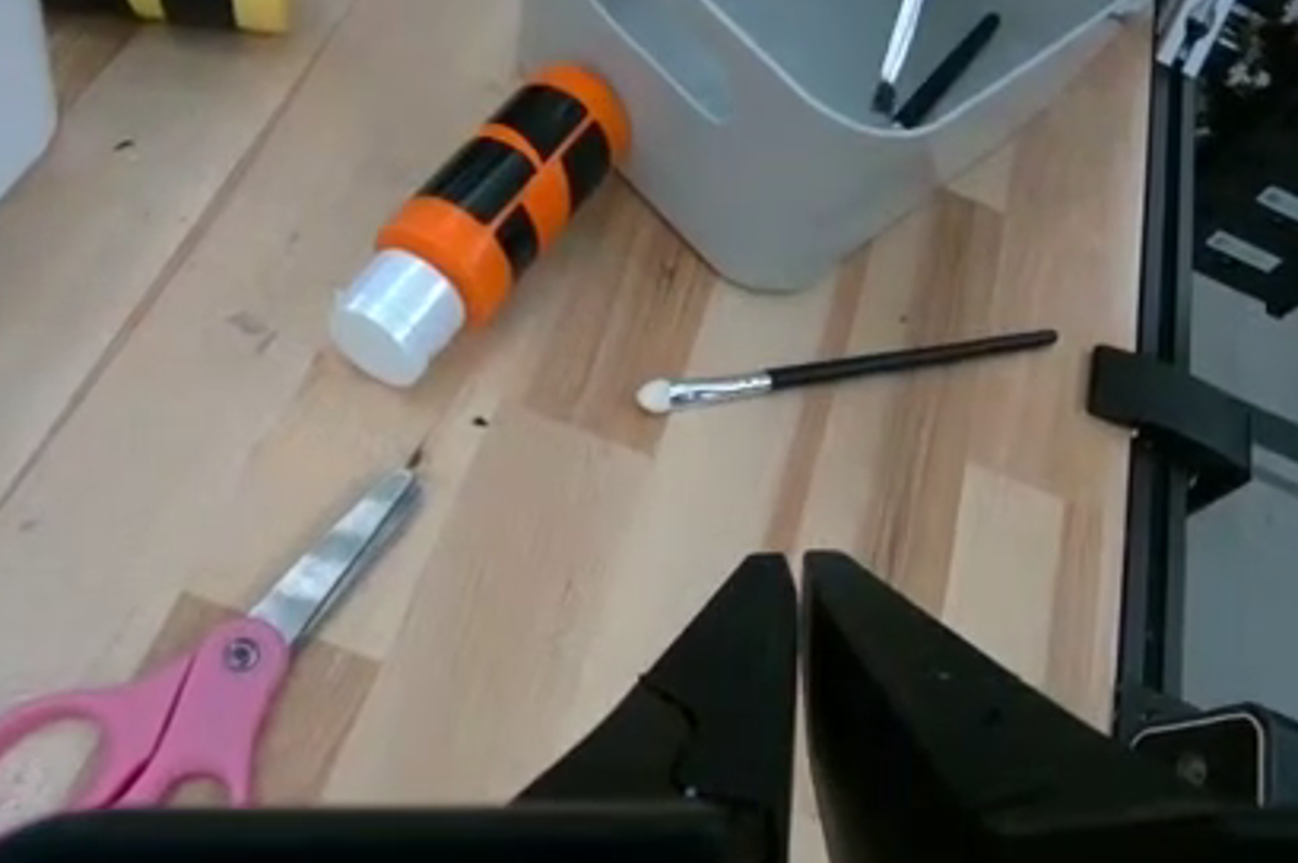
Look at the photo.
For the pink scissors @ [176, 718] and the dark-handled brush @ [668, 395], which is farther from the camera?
the dark-handled brush
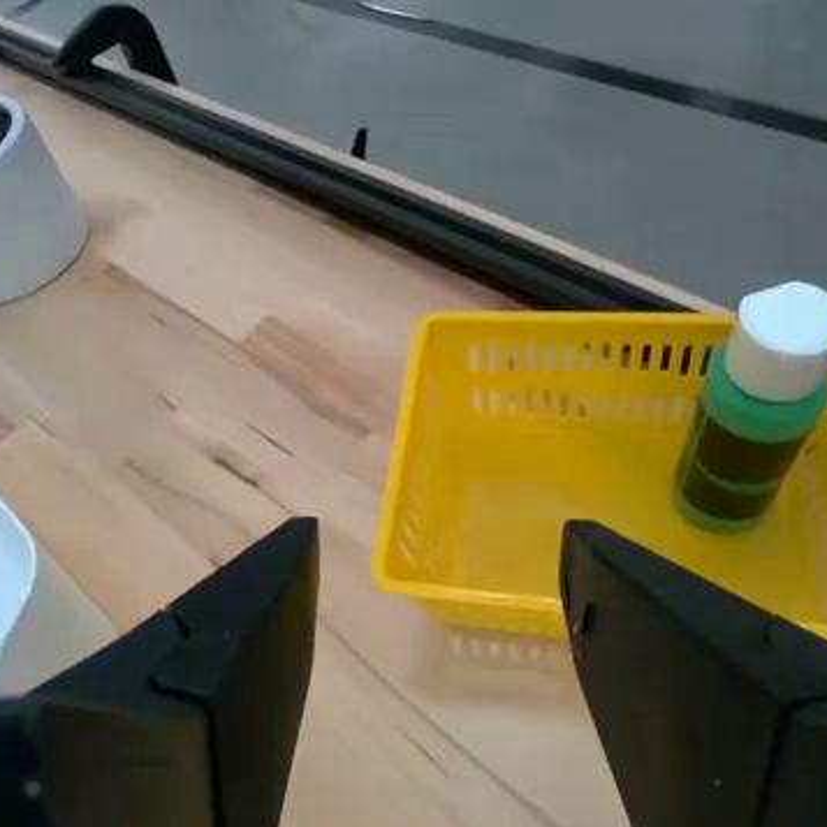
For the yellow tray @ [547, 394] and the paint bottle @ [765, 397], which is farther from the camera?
the yellow tray
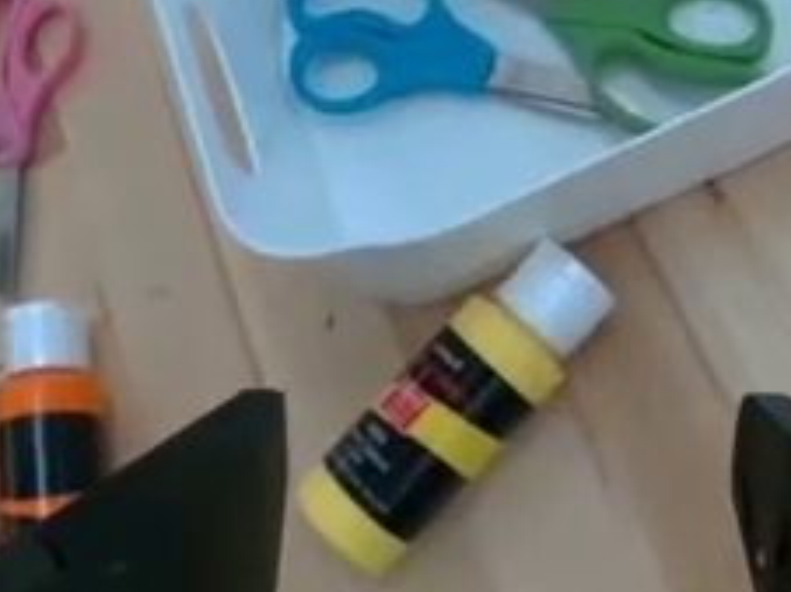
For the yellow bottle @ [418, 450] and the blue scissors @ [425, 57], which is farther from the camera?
the blue scissors
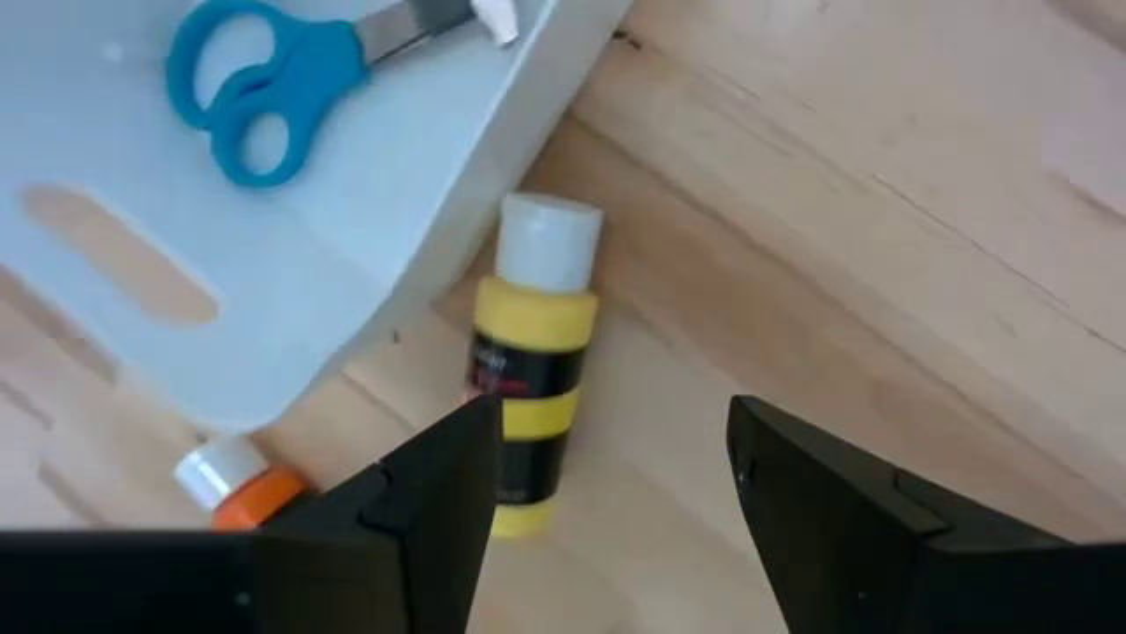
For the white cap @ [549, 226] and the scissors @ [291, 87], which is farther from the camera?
the scissors
